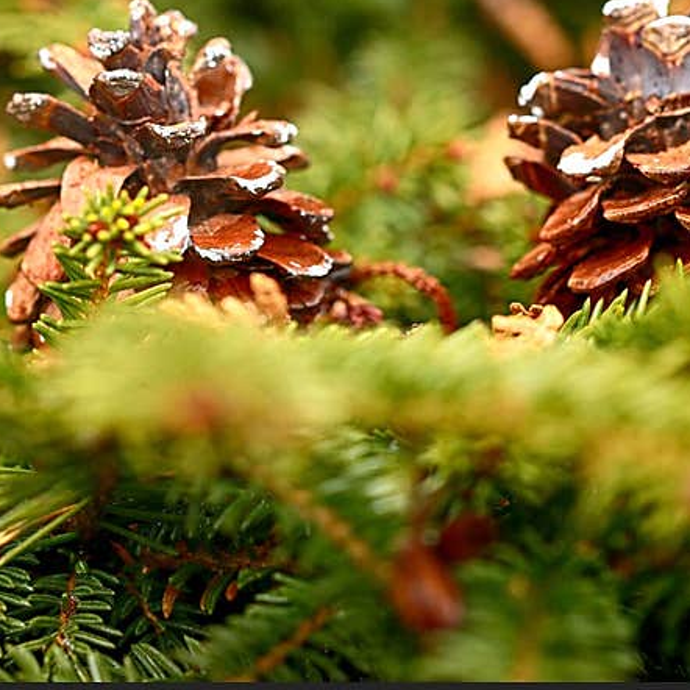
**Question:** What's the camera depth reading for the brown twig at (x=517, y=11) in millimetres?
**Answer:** 407 millimeters

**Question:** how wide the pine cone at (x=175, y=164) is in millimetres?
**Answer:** 42 millimeters

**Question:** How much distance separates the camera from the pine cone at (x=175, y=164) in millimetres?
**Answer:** 237 millimeters

